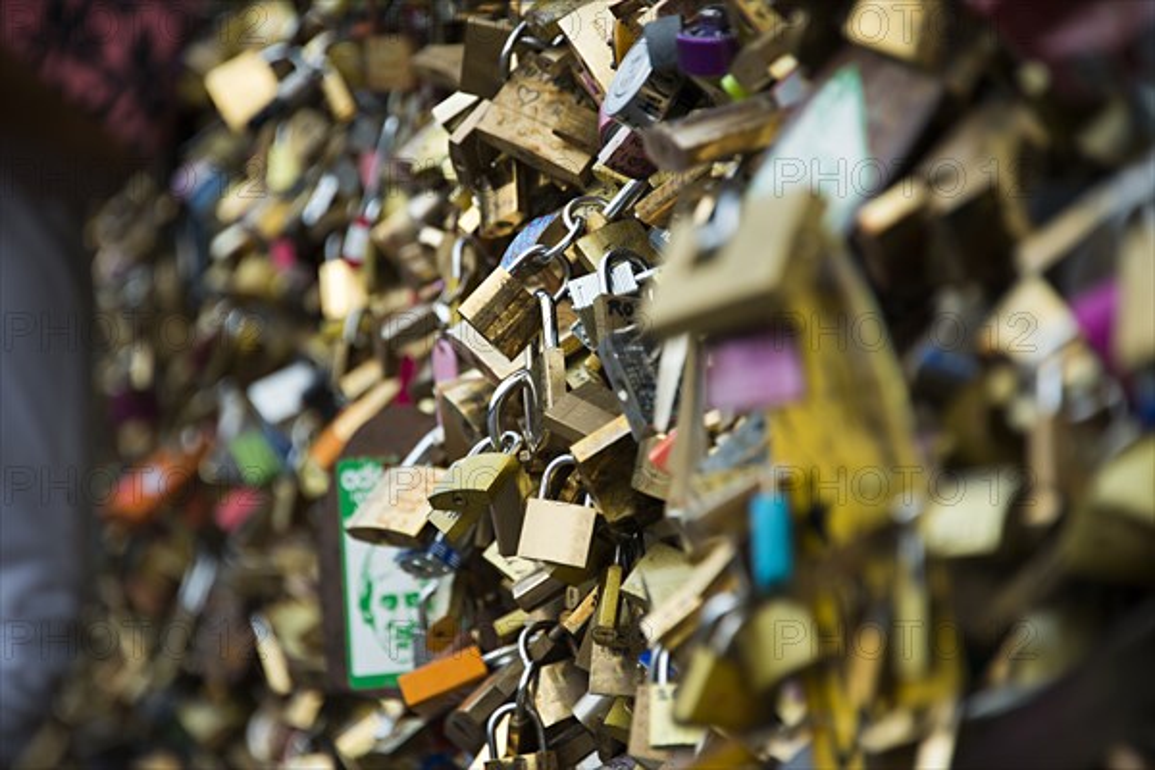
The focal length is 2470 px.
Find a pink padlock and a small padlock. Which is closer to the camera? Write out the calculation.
Pink padlock: pixel (755, 372), depth ≈ 74.0 cm
Small padlock: pixel (478, 491), depth ≈ 97.1 cm
Compare the depths: 74.0 < 97.1
Closer to the camera: pink padlock
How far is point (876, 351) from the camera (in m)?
0.737
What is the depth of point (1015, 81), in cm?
73.5
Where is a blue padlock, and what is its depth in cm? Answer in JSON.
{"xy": [770, 539], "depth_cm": 73.7}
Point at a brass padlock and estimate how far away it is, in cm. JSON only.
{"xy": [734, 270], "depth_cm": 71.0}
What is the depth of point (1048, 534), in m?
0.711
